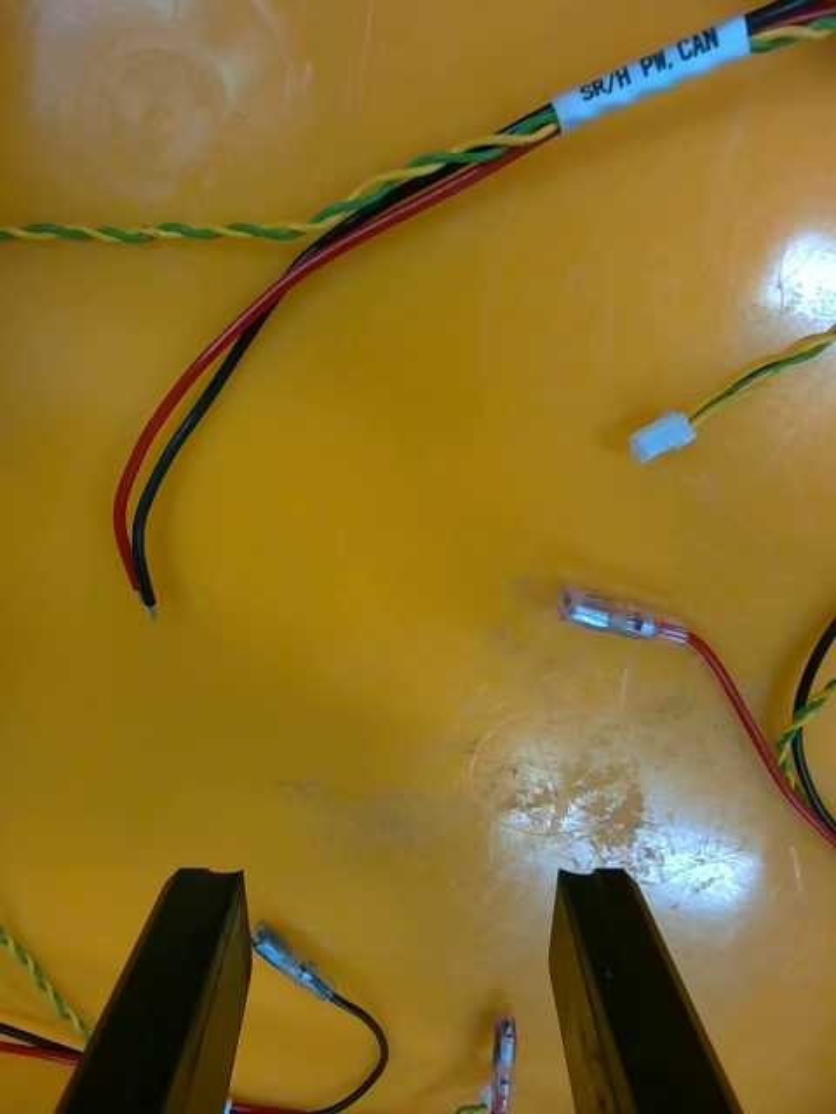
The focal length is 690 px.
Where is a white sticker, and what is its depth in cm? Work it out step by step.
Position in the image: (704, 53)
Opposite edges: (557, 114), (747, 33)
Size in pixels = √((747 − 557)² + (114 − 33)²) = 207 px
Physical size ≈ 2.6 cm
Depth = focal length × physical size ÷ size in pixels = 690 × 2.6 ÷ 207 = 8.7 cm
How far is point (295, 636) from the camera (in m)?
0.126
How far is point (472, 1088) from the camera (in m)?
0.175
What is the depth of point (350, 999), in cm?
16.3
